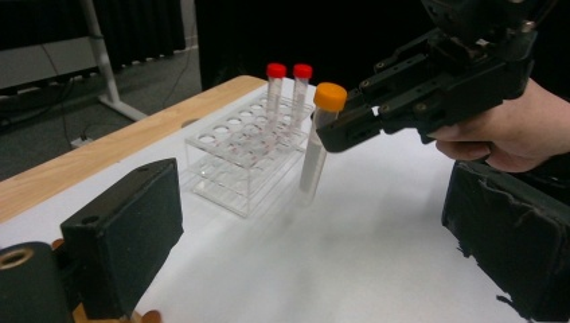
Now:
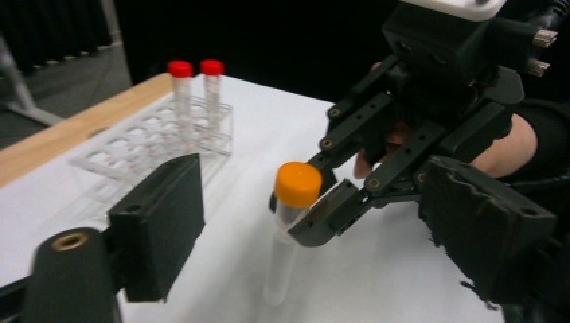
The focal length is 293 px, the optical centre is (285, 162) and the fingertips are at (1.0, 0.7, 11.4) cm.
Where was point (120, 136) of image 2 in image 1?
[222, 124]
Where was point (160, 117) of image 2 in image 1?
[252, 112]
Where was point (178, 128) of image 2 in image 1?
[266, 122]
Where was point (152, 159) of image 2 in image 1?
[248, 145]
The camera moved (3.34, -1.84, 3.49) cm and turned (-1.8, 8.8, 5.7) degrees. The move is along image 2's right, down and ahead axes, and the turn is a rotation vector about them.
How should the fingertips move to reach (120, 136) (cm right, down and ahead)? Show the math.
Same point in image 1: (222, 124)
Lens distortion: small
With the camera's turn undone = (222, 124) rotated by (1.8, -8.8, -5.7) degrees = (168, 122)
Shift in x = 168 − 120 = 48 px
Pixels from centre = 168 − 285 = -117 px
Depth = (focal length × move right − pixels from centre × move ahead) ÷ shift = (293 × 3.34 − (-117) × 3.49) ÷ 48 = (978.62 − (-408.33)) ÷ 48 = 1386.95 ÷ 48 = 28.9 cm
Right of the camera = (x − centre x) × depth ÷ focal length = (120 − 285) × 28.9 ÷ 293 = -16.3 cm
Down from the camera = (y − centre y) × depth ÷ focal length = (136 − 162) × 28.9 ÷ 293 = -2.6 cm
From the fingertips = (right, down, depth) − fingertips = (-16.3, -2.6, 28.9) − (1.0, 0.7, 11.4) = (-17.3, -3.3, 17.5) cm
Between the fingers? no
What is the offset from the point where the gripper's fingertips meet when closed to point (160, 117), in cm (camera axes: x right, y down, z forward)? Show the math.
Same point in image 1: (252, 112)
Lens distortion: small
With the camera's turn undone = (252, 112) rotated by (1.8, -8.8, -5.7) degrees = (199, 107)
Shift in x = 199 − 160 = 39 px
Pixels from centre = 199 − 285 = -86 px
Depth = (focal length × move right − pixels from centre × move ahead) ÷ shift = (293 × 3.34 − (-86) × 3.49) ÷ 39 = (978.62 − (-300.14)) ÷ 39 = 1278.76 ÷ 39 = 32.8 cm
Right of the camera = (x − centre x) × depth ÷ focal length = (160 − 285) × 32.8 ÷ 293 = -14.0 cm
Down from the camera = (y − centre y) × depth ÷ focal length = (117 − 162) × 32.8 ÷ 293 = -5.0 cm
From the fingertips = (right, down, depth) − fingertips = (-14.0, -5.0, 32.8) − (1.0, 0.7, 11.4) = (-15.0, -5.7, 21.4) cm
Between the fingers? no
